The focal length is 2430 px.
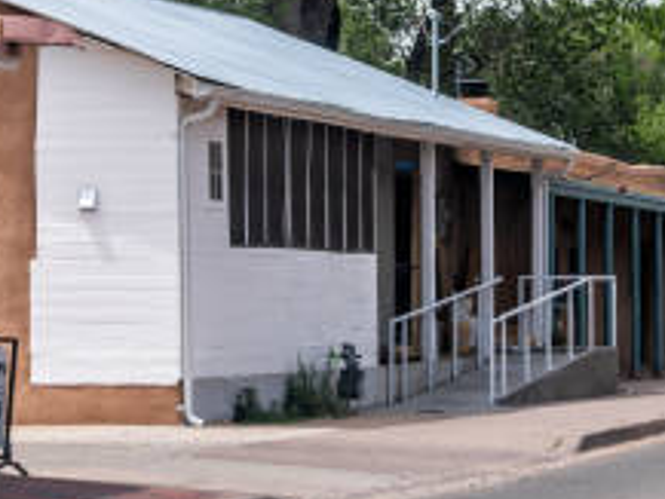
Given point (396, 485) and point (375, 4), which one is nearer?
point (396, 485)

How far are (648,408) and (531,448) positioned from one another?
239 inches

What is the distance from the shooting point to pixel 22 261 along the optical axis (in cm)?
2304

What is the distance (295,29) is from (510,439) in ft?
73.1

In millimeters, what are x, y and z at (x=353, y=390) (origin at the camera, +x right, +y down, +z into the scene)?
(227, 1500, 26068)

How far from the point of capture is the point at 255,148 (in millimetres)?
24438

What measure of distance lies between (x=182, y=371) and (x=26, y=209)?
2162mm

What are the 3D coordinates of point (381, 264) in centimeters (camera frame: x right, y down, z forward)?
(59, 18, 2928)

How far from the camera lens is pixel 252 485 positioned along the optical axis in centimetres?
1686

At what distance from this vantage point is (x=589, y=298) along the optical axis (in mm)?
30466

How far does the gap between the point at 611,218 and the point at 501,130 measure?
461 cm

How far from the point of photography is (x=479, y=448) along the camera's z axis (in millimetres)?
21071

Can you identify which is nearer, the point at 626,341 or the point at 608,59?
the point at 626,341

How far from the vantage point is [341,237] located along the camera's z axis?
27.0 metres

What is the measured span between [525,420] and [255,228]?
131 inches

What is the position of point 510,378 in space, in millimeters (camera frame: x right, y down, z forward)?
(2084, 1505, 28743)

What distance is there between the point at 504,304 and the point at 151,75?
12485 millimetres

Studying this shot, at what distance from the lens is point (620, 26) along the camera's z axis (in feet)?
160

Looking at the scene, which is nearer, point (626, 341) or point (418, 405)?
point (418, 405)

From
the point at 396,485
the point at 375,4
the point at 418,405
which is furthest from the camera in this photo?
the point at 375,4

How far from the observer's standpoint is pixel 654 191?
150 ft

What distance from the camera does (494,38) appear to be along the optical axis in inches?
1842

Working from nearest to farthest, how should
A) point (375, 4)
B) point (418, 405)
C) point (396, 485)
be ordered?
point (396, 485) → point (418, 405) → point (375, 4)
